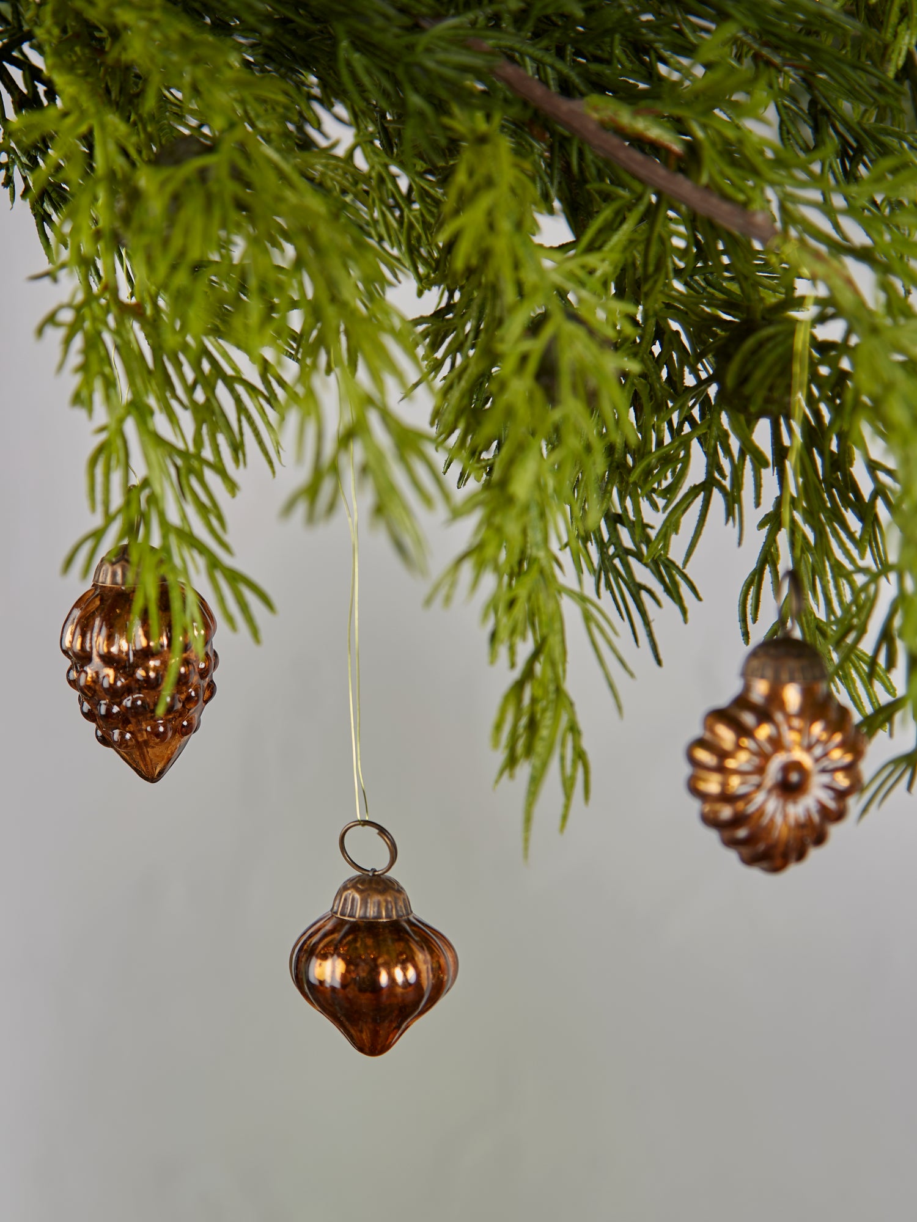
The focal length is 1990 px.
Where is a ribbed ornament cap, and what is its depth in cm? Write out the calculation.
Pixel: (785, 662)
Opposite edges: (744, 661), (824, 665)
Apparent span = sqrt((824 - 744)**2 + (665 - 661)**2) = 80 px
Real span ~ 1.3 cm
Depth = focal length * real span / apparent span = 1990 * 1.3 / 80 = 32.3 cm
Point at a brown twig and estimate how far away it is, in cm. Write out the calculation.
Pixel: (626, 153)
Opposite edges: (423, 23), (768, 241)
Apparent span = sqrt((768 - 423)**2 + (241 - 23)**2) = 408 px
Real span ~ 6.4 cm
Depth = focal length * real span / apparent span = 1990 * 6.4 / 408 = 31.2 cm
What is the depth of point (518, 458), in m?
0.306
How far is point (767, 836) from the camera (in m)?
0.317
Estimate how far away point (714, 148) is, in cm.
32.1
